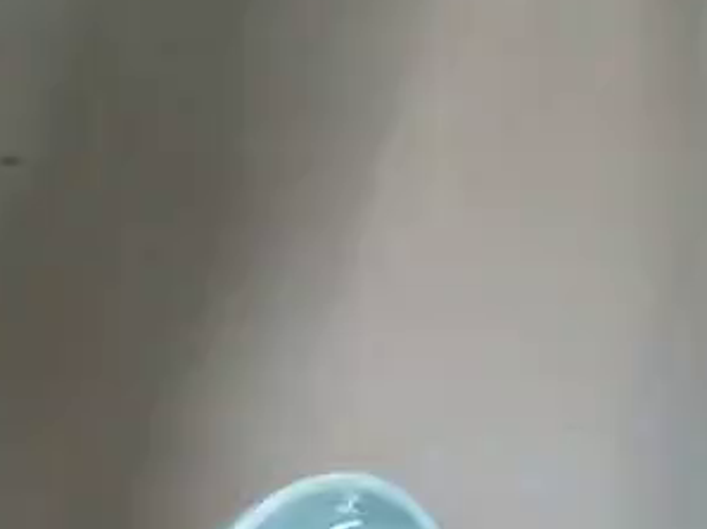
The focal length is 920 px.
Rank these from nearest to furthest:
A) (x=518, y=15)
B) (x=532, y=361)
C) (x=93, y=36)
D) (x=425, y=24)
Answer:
(x=93, y=36) → (x=425, y=24) → (x=518, y=15) → (x=532, y=361)

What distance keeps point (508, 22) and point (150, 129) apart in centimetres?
17.9

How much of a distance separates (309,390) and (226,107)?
0.418ft

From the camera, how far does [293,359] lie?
40.0 centimetres

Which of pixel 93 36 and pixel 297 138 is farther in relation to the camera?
pixel 297 138

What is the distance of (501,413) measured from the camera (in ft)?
1.55

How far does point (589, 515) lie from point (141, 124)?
1.088ft

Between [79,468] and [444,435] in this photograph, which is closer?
[79,468]

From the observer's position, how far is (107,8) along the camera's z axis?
0.34 metres

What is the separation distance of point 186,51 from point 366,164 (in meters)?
0.10

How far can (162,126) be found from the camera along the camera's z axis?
1.162 feet

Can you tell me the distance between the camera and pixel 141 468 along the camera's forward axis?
367mm

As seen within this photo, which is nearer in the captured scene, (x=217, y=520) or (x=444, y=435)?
(x=217, y=520)

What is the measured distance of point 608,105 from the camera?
481mm

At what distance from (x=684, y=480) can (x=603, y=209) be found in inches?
7.18

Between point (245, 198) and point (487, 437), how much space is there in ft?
0.60

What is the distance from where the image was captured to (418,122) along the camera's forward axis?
420 mm

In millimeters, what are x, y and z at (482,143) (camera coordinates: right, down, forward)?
(57, -54, 441)

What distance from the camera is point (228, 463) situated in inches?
15.34

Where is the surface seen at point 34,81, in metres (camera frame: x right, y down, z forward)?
(-0.115, -0.066, 0.325)

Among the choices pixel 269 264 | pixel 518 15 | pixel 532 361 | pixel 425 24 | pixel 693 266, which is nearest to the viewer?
pixel 269 264

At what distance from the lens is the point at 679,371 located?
0.54 meters

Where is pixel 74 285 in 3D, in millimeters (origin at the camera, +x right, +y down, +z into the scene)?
(-106, 8, 342)
